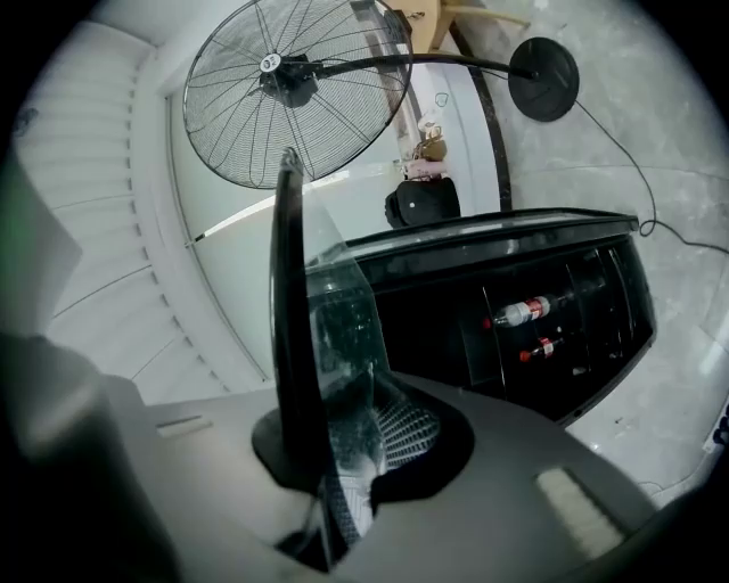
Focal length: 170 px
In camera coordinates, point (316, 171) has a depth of 47.2 centimetres.
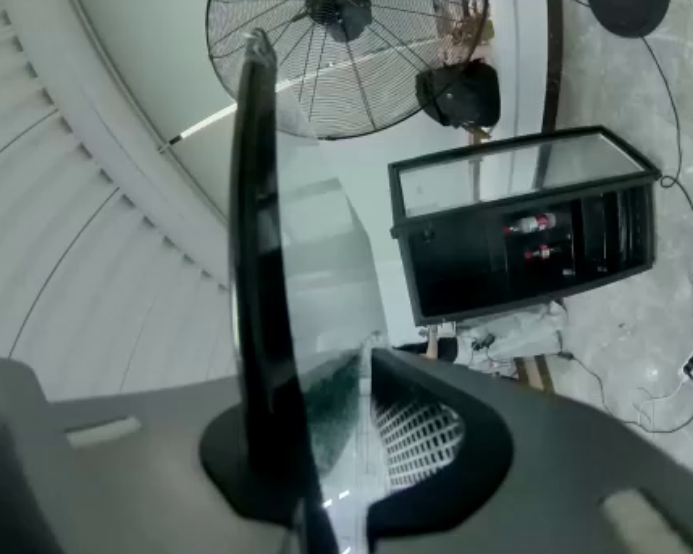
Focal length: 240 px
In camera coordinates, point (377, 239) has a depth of 214.1 centimetres.
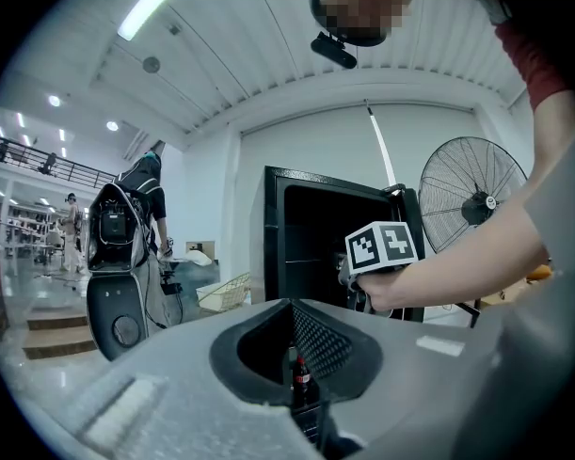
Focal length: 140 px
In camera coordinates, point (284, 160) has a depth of 152.5 centimetres.
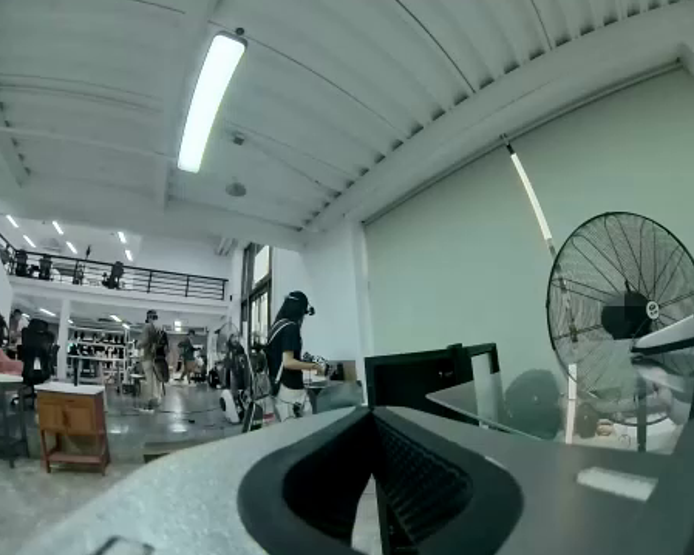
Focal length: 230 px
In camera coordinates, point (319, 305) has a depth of 294.2 centimetres.
